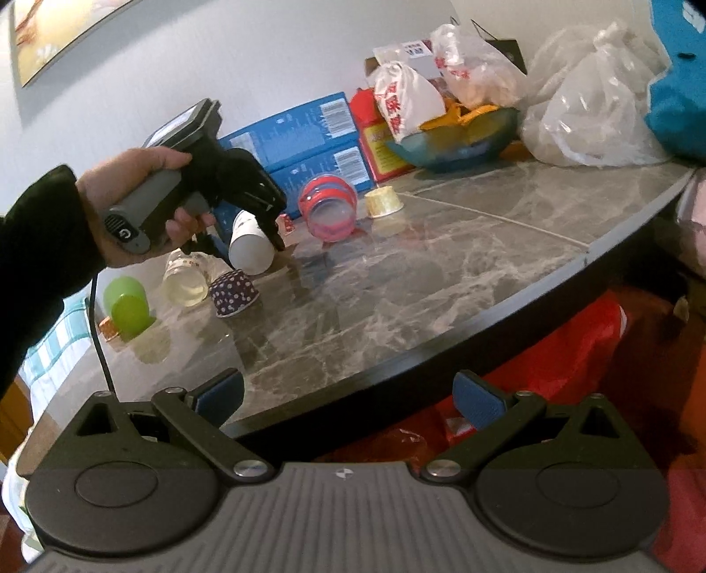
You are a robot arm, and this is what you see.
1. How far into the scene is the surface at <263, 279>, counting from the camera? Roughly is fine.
34 centimetres
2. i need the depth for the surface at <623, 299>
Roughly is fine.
30 centimetres
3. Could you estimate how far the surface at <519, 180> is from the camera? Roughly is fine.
33 centimetres
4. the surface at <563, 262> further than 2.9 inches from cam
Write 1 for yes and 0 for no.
1
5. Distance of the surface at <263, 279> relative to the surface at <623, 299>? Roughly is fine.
43 centimetres
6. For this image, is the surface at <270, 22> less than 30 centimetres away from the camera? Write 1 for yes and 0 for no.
0
